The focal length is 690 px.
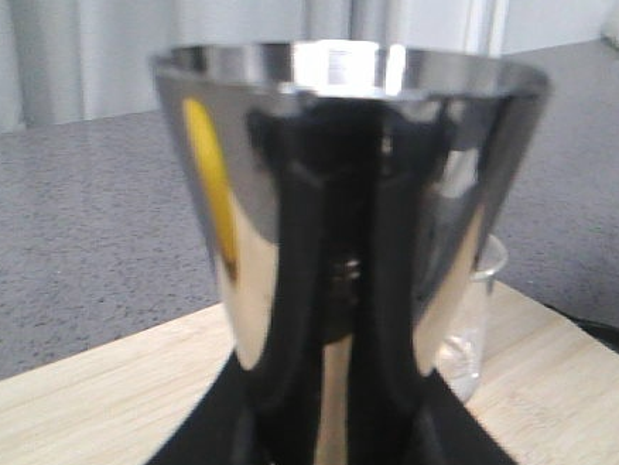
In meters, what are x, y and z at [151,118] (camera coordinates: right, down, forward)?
(-0.139, -0.101, 0.613)

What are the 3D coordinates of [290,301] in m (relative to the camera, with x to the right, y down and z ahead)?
(-0.002, 0.007, 0.070)

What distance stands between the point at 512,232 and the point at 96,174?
0.943 ft

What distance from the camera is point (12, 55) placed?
53.9cm

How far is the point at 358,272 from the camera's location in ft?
0.218

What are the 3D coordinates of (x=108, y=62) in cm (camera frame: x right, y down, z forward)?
(-17.0, -14.4, 58.9)

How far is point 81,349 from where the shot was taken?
31.7cm

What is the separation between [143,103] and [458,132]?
1.978 ft

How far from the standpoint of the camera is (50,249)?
39.4 cm

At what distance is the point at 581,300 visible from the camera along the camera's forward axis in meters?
0.383

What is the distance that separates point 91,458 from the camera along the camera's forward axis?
239 mm

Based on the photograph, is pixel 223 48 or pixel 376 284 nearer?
pixel 376 284

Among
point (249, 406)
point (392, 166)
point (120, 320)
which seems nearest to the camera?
point (392, 166)

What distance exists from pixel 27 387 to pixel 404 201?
240 mm

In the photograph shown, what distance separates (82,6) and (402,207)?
1.836 feet

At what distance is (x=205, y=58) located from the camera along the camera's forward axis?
0.322 ft

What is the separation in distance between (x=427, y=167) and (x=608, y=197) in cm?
50.2

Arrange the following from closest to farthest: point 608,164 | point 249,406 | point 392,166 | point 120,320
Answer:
1. point 392,166
2. point 249,406
3. point 120,320
4. point 608,164

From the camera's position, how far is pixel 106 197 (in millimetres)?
462

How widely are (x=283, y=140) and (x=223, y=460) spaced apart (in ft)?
0.111

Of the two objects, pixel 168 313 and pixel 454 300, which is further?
pixel 168 313

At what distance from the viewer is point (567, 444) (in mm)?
257

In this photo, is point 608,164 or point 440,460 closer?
point 440,460
